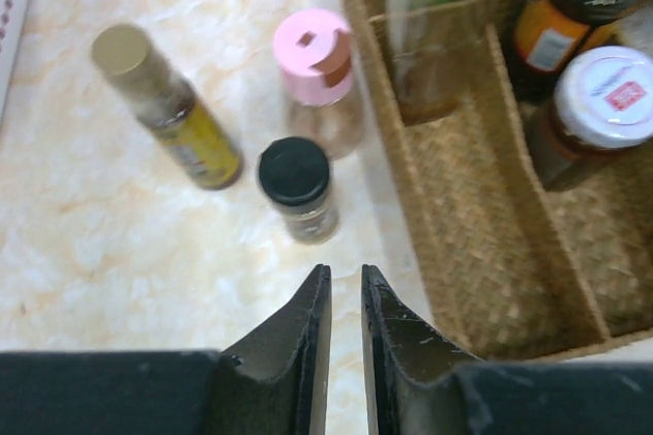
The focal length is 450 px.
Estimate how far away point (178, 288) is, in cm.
33.3
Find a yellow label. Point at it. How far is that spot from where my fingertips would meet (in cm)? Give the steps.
Where the fingertips would meet: at (345, 275), depth ≈ 14.9 cm
Yellow label: at (201, 149), depth ≈ 28.7 cm
Ahead = object depth - fingertip depth = 28.7 - 14.9 = 13.8 cm
Right of the fingertips ≈ -9.3 cm
Down from the fingertips ≈ -6.3 cm
Total distance = sqrt(ahead^2 + right^2 + down^2) = sqrt(13.8^2 + (-9.3)^2 + (-6.3)^2) = 17.8 cm
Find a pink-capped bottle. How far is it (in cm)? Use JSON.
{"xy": [319, 83], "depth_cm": 26.1}
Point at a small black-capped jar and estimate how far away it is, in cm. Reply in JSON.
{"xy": [296, 182], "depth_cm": 24.0}
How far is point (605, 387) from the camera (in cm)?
3.2
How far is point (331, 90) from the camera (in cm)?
27.2
